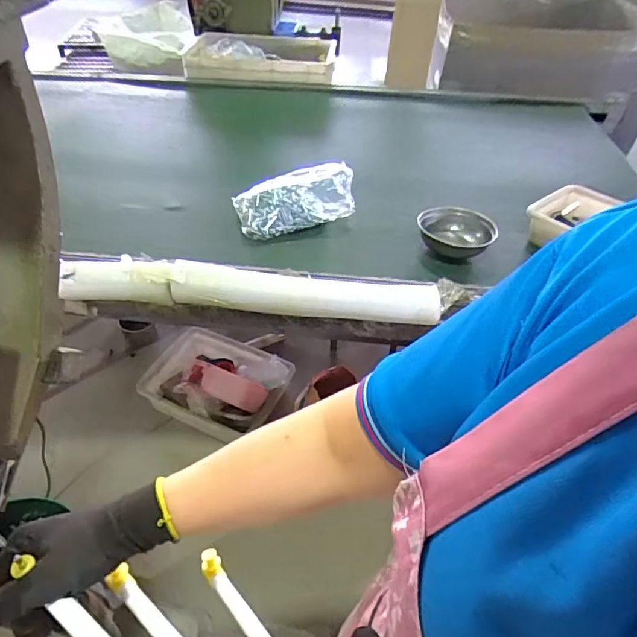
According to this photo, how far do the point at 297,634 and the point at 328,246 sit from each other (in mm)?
879

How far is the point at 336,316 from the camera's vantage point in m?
0.915

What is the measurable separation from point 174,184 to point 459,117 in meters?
0.979

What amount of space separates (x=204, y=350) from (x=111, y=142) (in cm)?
89.7

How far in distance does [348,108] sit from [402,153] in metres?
0.255

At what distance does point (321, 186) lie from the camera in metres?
1.101

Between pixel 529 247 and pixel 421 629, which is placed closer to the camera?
pixel 421 629

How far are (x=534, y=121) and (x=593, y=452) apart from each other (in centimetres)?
178.9

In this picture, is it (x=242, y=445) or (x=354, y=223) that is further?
(x=354, y=223)

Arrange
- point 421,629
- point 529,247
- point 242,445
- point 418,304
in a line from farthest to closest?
point 529,247
point 418,304
point 242,445
point 421,629

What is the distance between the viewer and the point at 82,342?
6.223 ft

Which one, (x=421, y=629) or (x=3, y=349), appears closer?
(x=421, y=629)

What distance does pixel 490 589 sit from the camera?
0.629 ft

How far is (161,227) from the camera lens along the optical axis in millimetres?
1136

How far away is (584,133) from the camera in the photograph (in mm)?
1776

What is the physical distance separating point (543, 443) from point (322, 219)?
94.1 centimetres

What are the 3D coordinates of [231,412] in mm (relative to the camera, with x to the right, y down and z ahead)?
(-310, 334, 1675)

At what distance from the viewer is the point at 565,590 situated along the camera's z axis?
0.576ft

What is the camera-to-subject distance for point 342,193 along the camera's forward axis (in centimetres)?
112.9

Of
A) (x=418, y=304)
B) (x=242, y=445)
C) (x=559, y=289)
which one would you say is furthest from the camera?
(x=418, y=304)

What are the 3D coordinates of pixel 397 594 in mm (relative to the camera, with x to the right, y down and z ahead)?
(39, 137, 235)

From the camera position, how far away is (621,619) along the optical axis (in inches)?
6.52

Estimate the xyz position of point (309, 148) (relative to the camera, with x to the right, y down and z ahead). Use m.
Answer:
(-0.034, -0.586, 1.680)
